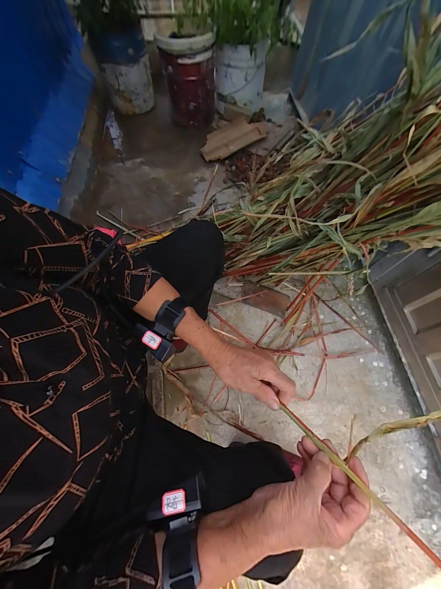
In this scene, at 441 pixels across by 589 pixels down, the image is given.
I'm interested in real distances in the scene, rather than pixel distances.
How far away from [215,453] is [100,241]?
35.0 centimetres

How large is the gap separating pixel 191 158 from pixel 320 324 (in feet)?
3.408

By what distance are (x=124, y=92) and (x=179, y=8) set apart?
1.591 feet

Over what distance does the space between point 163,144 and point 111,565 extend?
151.4 cm

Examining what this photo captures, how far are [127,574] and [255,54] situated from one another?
5.804 ft

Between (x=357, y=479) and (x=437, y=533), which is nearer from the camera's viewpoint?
(x=357, y=479)

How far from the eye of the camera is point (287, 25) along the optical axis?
1.355 metres

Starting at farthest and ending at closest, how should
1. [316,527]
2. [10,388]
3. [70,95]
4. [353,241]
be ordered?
[70,95], [353,241], [316,527], [10,388]

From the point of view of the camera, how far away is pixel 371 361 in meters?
0.807

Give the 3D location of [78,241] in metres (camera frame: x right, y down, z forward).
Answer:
(-0.175, -0.065, 0.289)

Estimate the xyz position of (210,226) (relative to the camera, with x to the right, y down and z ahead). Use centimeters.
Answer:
(-2.1, -14.7, 50.4)

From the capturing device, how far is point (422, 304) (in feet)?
2.223

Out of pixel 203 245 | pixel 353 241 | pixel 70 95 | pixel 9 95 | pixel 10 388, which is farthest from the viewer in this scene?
pixel 70 95

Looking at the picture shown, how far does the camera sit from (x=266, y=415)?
0.760 meters

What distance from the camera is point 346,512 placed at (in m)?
0.242

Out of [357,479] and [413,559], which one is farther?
[413,559]

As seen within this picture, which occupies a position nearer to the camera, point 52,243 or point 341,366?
point 52,243

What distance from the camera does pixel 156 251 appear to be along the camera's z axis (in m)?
0.513

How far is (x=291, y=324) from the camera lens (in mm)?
872

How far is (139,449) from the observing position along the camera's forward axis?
13.12 inches

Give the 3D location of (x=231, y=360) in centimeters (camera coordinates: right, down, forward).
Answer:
(1.5, 9.3, 32.9)

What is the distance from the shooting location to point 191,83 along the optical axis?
1.103 m

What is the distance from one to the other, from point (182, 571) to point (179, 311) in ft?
0.892
